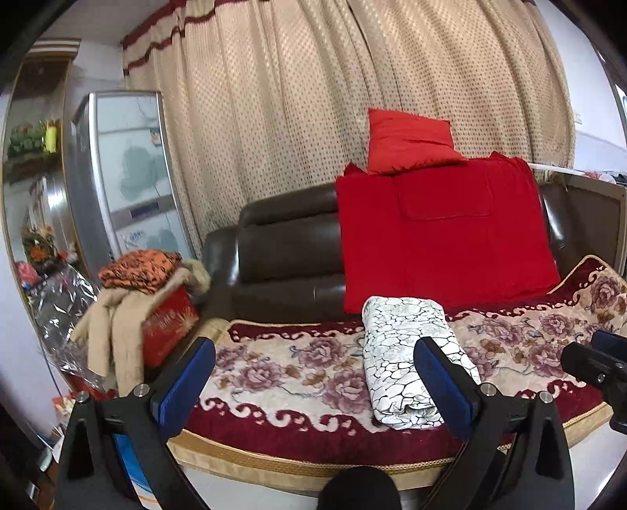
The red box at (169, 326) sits 652 mm from the camera.
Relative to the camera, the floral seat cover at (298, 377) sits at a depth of 554 mm.
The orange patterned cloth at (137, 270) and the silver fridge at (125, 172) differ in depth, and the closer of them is the orange patterned cloth.
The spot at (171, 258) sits 715 mm from the camera.
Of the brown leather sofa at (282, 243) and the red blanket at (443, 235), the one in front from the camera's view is the red blanket.
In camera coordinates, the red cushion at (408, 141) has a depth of 810 mm.
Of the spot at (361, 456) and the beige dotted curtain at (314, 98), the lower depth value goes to the spot at (361, 456).
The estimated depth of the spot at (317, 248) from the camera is 881 mm.
